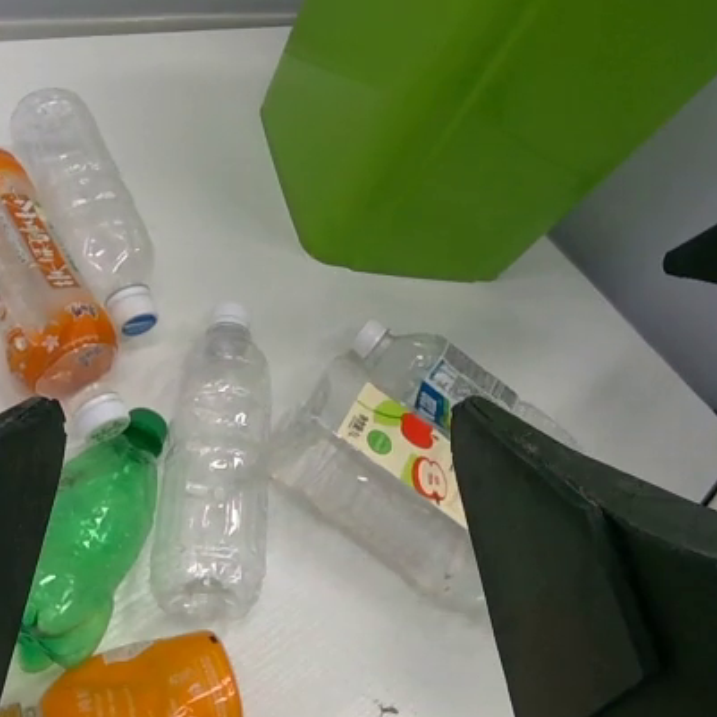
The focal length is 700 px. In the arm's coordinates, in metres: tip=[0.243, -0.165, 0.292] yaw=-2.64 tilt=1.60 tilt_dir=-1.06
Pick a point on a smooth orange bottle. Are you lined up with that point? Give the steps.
Smooth orange bottle: at (58, 333)
Going straight down, the gripper lands at: (70, 683)
Gap right in the picture ≈ -0.045 m
Gap up in the picture ≈ 0.182 m
Picture right, in the arm's axes = (cos(yaw), sin(yaw)) = (cos(-2.64), sin(-2.64)) = (-0.877, -0.481)
Picture up, in the arm's axes = (-sin(yaw), cos(yaw)) = (0.481, -0.877)
Move = gap right · picture right + gap up · picture up = -0.045 · (-0.877, -0.481) + 0.182 · (0.481, -0.877) = (0.127, -0.138) m
Goal = tip + move = (0.243, -0.165) + (0.127, -0.138) = (0.370, -0.303) m
Distance to move = √(0.127² + (-0.138)²) = 0.188 m
Lined up (within 0.02 m)? 0.188 ≥ 0.02, so no
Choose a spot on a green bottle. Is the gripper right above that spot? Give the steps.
Green bottle: at (106, 494)
Going straight down, the gripper lands at: (70, 683)
Gap right in the picture ≈ 0.000 m
Gap up in the picture ≈ 0.090 m
Picture right, in the arm's axes = (cos(yaw), sin(yaw)) = (cos(-2.64), sin(-2.64)) = (-0.877, -0.481)
Picture up, in the arm's axes = (-sin(yaw), cos(yaw)) = (0.481, -0.877)
Move = gap right · picture right + gap up · picture up = 0.000 · (-0.877, -0.481) + 0.090 · (0.481, -0.877) = (0.043, -0.079) m
Goal = tip + move = (0.243, -0.165) + (0.043, -0.079) = (0.286, -0.244) m
Distance to move = √(0.043² + (-0.079)²) = 0.090 m
Lined up (within 0.02 m)? 0.090 ≥ 0.02, so no
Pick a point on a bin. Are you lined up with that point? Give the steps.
Bin: at (496, 38)
Going straight down, the gripper lands at: (70, 683)
Gap right in the picture ≈ 0.174 m
Gap up in the picture ≈ 0.353 m
Picture right, in the arm's axes = (cos(yaw), sin(yaw)) = (cos(-2.64), sin(-2.64)) = (-0.877, -0.481)
Picture up, in the arm's axes = (-sin(yaw), cos(yaw)) = (0.481, -0.877)
Move = gap right · picture right + gap up · picture up = 0.174 · (-0.877, -0.481) + 0.353 · (0.481, -0.877) = (0.017, -0.393) m
Goal = tip + move = (0.243, -0.165) + (0.017, -0.393) = (0.260, -0.558) m
Distance to move = √(0.017² + (-0.393)²) = 0.393 m
Lined up (within 0.02 m)? 0.393 ≥ 0.02, so no
